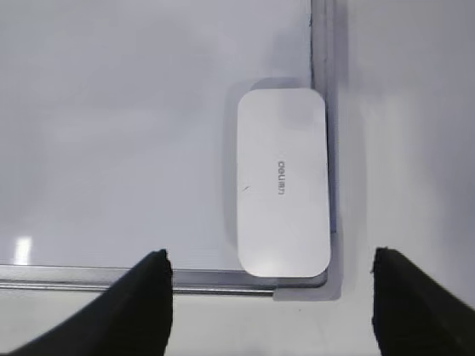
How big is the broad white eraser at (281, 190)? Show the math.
Real size ≈ 13.1 cm
Endpoints: (279, 89), (284, 276)
Apparent size = √((284 - 279)² + (276 - 89)²) = 187 px
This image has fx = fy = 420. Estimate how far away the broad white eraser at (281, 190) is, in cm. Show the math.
Distance = focal length × real size / apparent size = 420 × 13.1 / 187 = 29.4 cm
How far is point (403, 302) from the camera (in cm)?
9.9
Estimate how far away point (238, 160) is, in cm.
28.4
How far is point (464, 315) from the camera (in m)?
0.083
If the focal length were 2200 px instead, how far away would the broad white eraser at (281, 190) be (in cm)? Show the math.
Distance = focal length × real size / apparent size = 2200 × 13.1 / 187 = 154.1 cm
